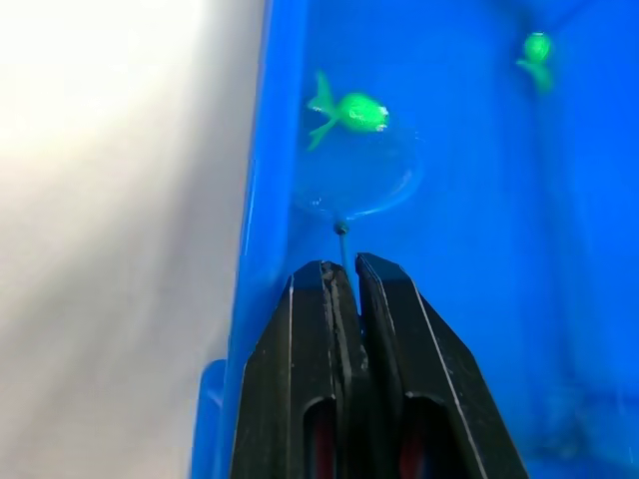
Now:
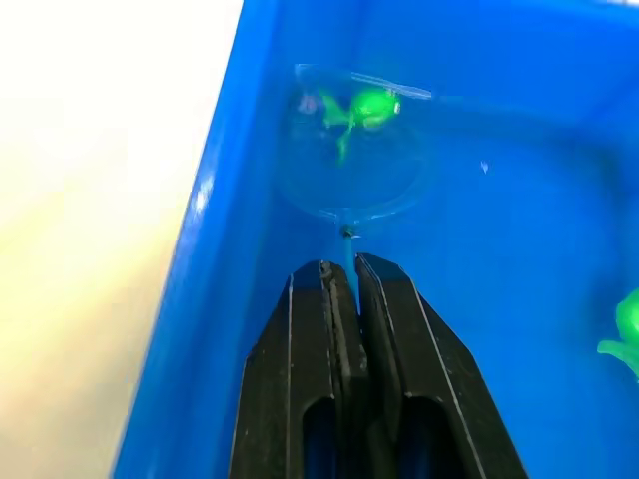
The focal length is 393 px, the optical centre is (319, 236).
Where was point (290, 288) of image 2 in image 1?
on the gripper
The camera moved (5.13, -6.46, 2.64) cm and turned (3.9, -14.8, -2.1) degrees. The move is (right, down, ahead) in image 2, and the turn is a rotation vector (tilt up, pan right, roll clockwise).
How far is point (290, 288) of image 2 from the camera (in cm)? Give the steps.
Same point in image 1: it moves with the camera, so can't triangulate
Depth ≈ 7.3 cm
